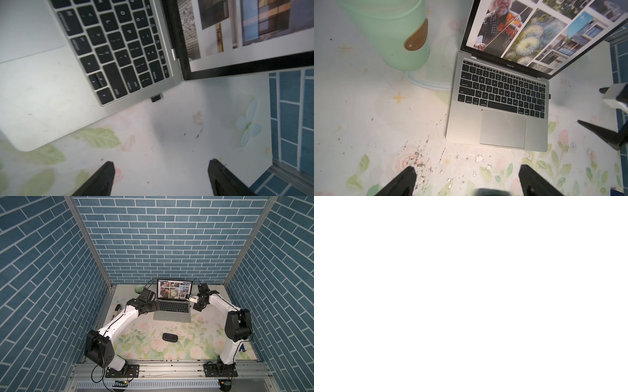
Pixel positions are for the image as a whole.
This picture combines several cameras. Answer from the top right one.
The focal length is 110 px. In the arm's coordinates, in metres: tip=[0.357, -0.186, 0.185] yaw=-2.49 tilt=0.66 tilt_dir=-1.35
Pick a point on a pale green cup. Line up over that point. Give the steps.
Pale green cup: pixel (395, 34)
Going straight down, the gripper lands at: (445, 137)
Offset right in the picture: about -0.080 m
Offset up in the picture: about 0.144 m
Picture right, in the arm's axes = (cos(yaw), sin(yaw)) = (cos(-2.49), sin(-2.49)) = (-0.795, -0.606)
Picture up, in the arm's axes = (-sin(yaw), cos(yaw)) = (0.606, -0.795)
Move = offset right * picture right + offset up * picture up = -0.080 * (-0.795, -0.606) + 0.144 * (0.606, -0.795) = (0.151, -0.066) m
New position = tip + move = (0.357, -0.186) + (0.151, -0.066) = (0.508, -0.252) m
Distance to move = sqrt(0.151^2 + (-0.066)^2) = 0.165 m
Lined up before the move (within 0.02 m)? 0.165 >= 0.02, so no
